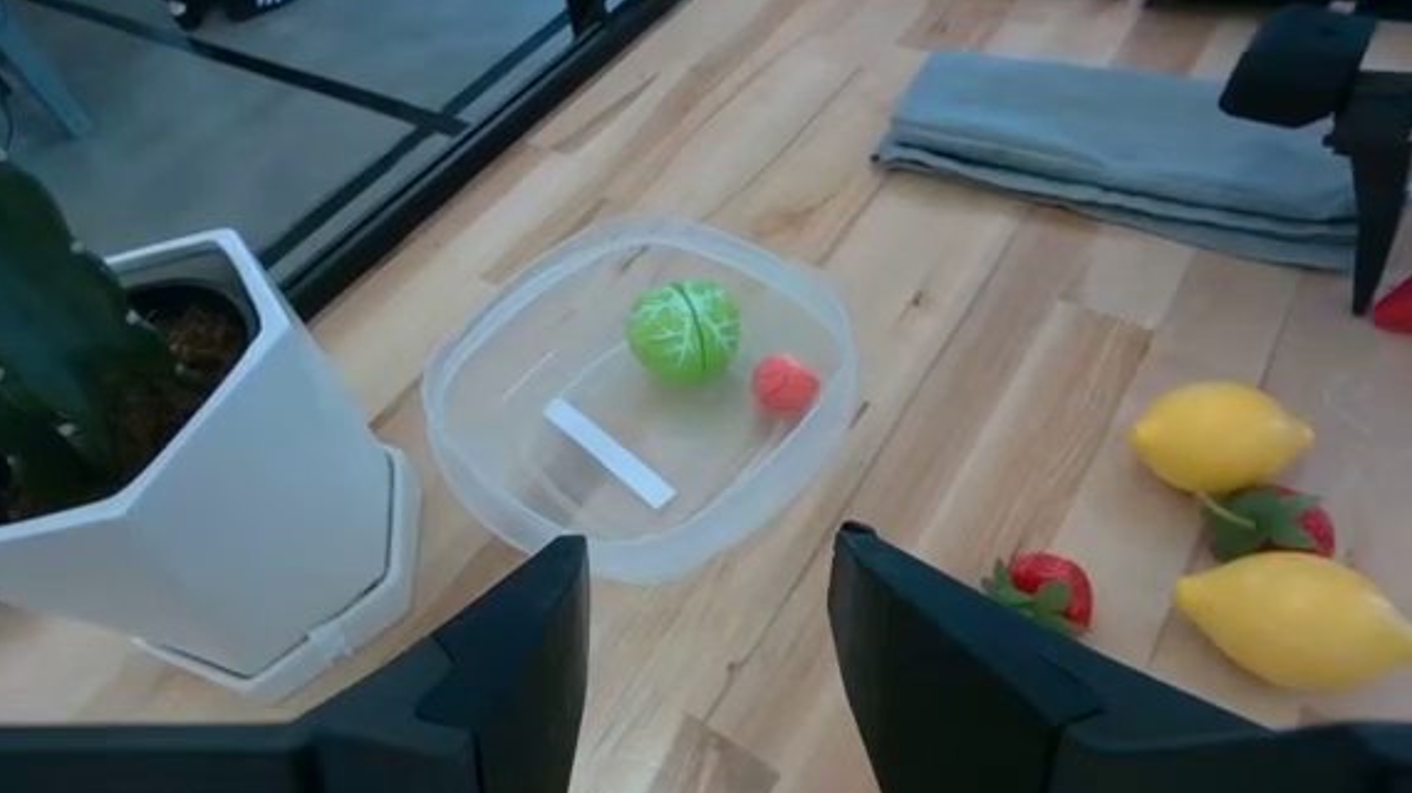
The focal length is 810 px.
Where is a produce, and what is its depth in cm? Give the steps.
Pixel: (1291, 613)
Edges: (1295, 553), (1295, 687)
Size in the image = 687 − 553 = 134 px
Real size ≈ 4.2 cm
Depth = focal length × real size ÷ size in the image = 810 × 4.2 ÷ 134 = 25.4 cm
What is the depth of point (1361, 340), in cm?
34.3
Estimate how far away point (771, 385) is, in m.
0.353
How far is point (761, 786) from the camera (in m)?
0.281
